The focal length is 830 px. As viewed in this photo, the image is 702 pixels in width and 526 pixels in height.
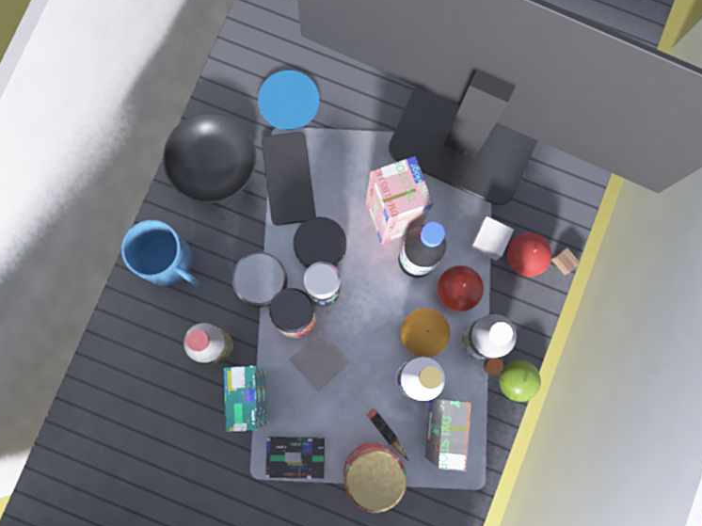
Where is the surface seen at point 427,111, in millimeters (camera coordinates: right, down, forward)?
(126, -249, 1358)

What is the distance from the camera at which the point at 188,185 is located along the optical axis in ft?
4.37

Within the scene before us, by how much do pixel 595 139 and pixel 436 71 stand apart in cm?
23.9

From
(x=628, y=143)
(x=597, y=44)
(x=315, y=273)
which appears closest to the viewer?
(x=597, y=44)

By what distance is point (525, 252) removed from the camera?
4.185 feet

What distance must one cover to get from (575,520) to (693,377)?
0.41 meters

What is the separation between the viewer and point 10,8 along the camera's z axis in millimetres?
2237

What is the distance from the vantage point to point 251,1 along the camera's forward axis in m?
1.39

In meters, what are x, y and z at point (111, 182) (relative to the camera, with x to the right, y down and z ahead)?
(-0.435, -0.147, 1.497)

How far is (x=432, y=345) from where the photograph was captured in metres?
1.25

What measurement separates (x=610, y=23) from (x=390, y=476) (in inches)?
33.02

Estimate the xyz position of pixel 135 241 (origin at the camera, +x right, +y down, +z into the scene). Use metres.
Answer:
(-0.332, -0.033, 1.269)

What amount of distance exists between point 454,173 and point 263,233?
324mm

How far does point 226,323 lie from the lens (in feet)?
4.31

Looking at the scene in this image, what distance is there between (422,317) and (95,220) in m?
0.64

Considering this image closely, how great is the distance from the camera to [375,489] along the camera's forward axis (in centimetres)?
113.9

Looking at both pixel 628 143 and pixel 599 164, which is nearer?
pixel 628 143

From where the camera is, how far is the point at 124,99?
4.611ft

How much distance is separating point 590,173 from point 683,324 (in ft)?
0.99

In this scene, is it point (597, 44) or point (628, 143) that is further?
point (628, 143)

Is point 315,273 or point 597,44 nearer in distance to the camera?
point 597,44

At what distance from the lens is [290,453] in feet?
4.11

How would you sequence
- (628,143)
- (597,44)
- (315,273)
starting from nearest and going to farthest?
(597,44) < (628,143) < (315,273)
